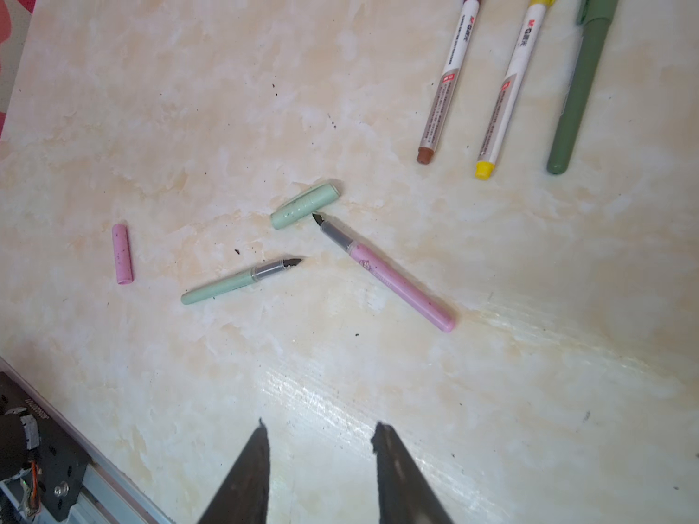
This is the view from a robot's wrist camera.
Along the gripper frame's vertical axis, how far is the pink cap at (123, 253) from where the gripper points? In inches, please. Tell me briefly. Move 1.8 inches down.
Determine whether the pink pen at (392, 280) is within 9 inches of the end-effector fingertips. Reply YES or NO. YES.
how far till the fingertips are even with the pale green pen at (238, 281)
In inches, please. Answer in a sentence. The remaining forward travel before the fingers are even with the pale green pen at (238, 281) is 6.4 inches.
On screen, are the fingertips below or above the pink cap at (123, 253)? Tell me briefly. In the shot, the fingertips are below the pink cap at (123, 253).
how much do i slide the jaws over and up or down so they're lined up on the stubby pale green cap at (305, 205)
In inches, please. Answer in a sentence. Pointing the fingers straight at the stubby pale green cap at (305, 205) calls for a shift of 0.4 inches left and 0.7 inches up.
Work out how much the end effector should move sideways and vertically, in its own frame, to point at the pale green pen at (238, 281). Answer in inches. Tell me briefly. Move the gripper 2.6 inches left and 1.6 inches down.
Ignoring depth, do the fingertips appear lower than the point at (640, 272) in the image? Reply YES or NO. YES.
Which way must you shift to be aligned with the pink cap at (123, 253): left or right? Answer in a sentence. To reach the pink cap at (123, 253), the hand has to go left.
